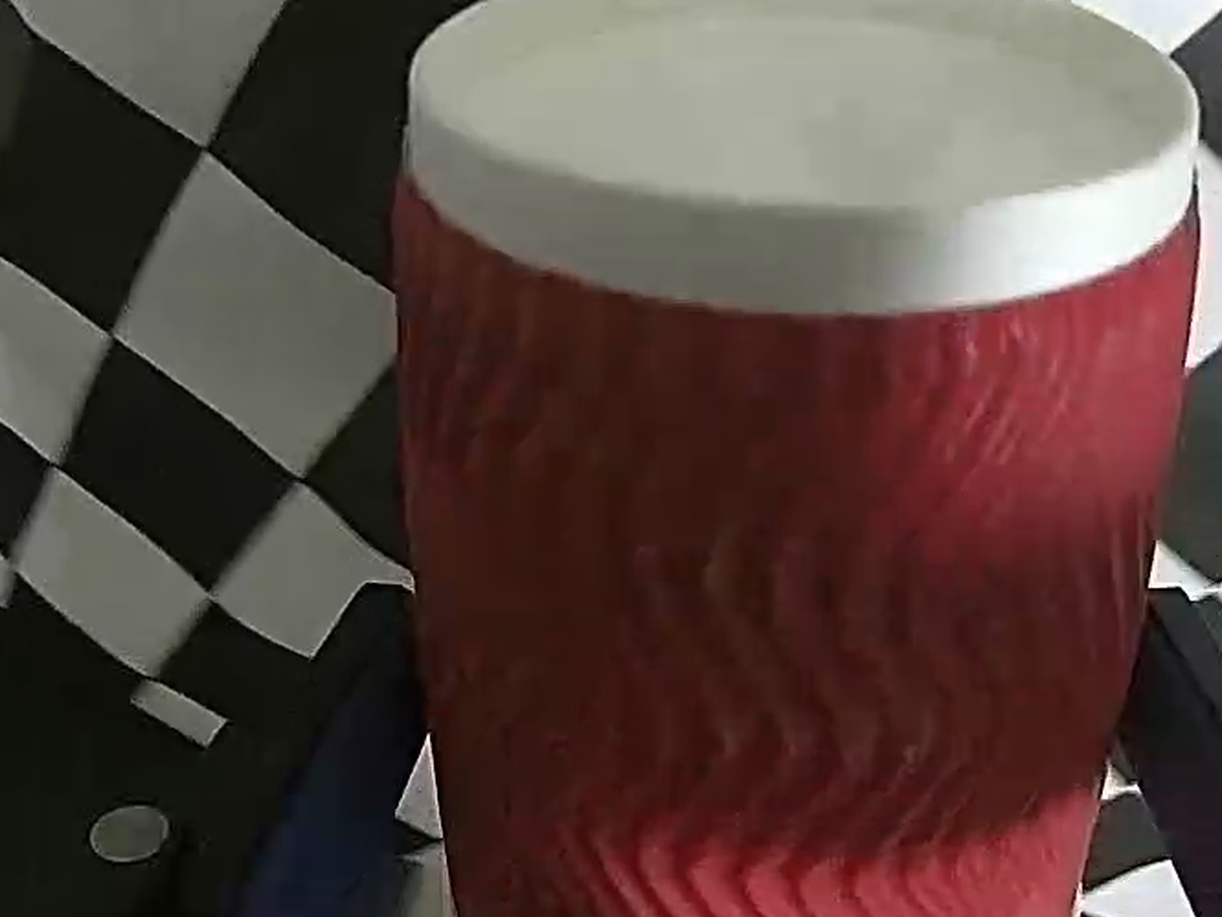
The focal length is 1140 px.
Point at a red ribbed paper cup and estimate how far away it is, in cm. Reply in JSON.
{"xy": [792, 282], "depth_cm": 7.2}
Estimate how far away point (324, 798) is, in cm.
8.6
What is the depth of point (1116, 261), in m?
0.079
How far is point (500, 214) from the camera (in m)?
0.076
